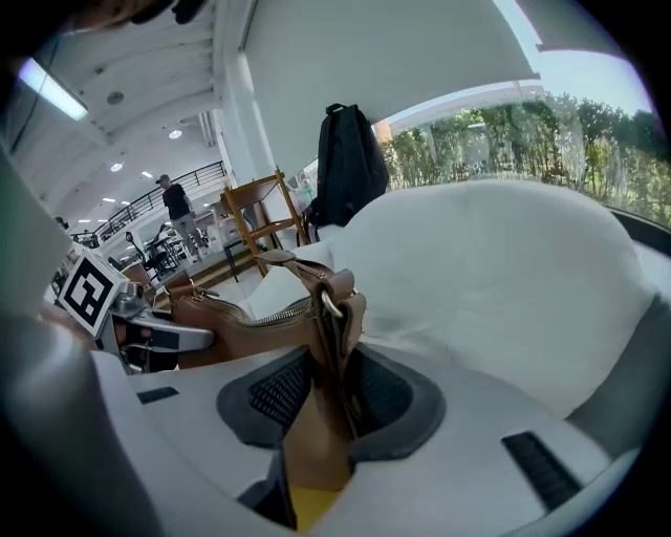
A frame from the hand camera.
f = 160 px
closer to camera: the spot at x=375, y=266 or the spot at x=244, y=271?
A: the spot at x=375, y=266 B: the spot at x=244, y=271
A

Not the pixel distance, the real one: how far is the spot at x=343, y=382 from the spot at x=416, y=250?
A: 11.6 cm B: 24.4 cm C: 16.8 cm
C

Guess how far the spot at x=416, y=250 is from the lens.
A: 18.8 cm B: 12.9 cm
A

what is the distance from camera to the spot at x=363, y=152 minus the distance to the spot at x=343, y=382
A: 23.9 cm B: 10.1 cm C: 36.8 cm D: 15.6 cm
C

